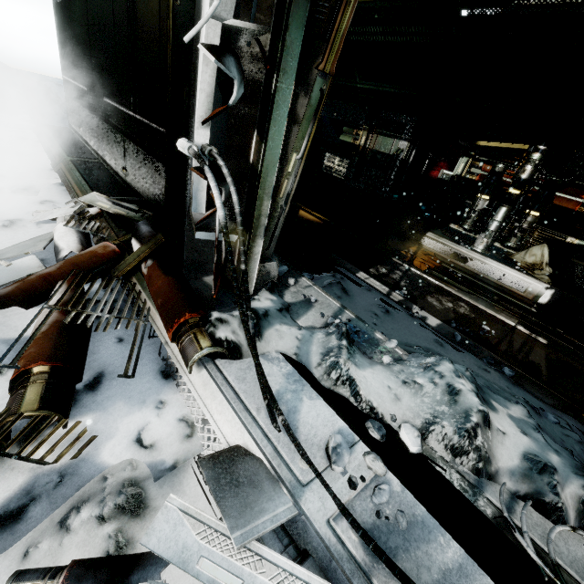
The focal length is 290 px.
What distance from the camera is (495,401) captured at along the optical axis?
8.43ft

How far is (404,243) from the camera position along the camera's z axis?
7895 millimetres

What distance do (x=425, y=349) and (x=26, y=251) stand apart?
4.57 m

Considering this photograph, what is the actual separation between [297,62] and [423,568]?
3.13m

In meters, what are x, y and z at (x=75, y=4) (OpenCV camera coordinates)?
(-3.99, -5.30, 5.38)

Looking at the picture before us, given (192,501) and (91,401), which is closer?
(192,501)

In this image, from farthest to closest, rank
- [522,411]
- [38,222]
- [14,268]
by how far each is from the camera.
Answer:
1. [38,222]
2. [14,268]
3. [522,411]

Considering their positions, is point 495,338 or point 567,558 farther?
point 495,338

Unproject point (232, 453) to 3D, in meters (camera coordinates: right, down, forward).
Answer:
(-0.35, 0.95, 1.73)

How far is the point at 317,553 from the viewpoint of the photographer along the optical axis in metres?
1.41

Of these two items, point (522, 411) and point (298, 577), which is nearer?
point (298, 577)

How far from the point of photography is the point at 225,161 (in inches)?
113

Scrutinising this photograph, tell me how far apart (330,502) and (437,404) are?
1.11 m

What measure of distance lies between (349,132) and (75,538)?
12680 millimetres

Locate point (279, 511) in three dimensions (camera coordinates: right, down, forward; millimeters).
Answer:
(-60, 1064, 1416)

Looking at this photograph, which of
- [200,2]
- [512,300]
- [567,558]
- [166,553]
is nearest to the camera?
[166,553]

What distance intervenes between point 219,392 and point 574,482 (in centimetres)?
236

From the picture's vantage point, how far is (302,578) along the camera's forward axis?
1.24 m

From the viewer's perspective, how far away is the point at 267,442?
70.4 inches

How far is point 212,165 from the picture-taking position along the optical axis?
221cm

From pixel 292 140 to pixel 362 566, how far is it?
273cm

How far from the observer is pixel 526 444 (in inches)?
81.7

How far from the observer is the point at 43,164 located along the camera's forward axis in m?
5.73
